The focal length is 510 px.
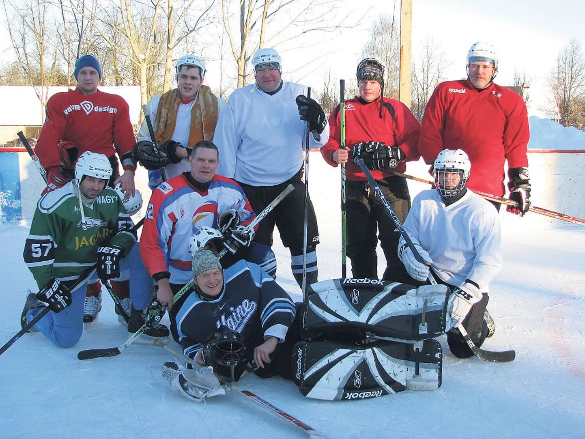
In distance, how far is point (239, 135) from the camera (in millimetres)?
3023

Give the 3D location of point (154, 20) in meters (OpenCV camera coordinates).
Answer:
(-2.72, -3.92, 10.13)

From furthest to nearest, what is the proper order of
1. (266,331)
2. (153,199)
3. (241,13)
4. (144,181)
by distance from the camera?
(241,13)
(144,181)
(153,199)
(266,331)

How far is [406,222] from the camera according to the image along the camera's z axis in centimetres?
266

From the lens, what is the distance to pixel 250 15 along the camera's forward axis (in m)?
8.85

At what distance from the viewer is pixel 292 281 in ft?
13.3

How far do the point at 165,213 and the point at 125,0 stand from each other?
8721 millimetres

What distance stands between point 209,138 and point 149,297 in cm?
105

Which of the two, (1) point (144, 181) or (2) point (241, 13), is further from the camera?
(2) point (241, 13)

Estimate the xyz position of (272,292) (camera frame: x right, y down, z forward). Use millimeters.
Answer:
(-91, 326, 2293)

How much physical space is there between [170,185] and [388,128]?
136 centimetres

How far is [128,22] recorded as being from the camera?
10141mm

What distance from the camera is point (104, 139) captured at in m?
3.22

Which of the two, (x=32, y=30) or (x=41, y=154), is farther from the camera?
(x=32, y=30)

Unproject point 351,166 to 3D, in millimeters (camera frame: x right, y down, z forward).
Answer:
(365, -327, 3201)

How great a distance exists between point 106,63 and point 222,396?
16.9 m

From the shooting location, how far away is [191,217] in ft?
8.57

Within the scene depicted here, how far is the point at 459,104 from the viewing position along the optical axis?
2936 mm

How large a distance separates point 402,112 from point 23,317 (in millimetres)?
2458

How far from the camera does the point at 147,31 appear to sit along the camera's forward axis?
14.2 m

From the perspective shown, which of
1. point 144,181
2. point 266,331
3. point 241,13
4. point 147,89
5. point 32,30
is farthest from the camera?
point 147,89

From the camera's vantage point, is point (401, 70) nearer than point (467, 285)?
No

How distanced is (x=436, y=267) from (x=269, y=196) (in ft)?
3.44
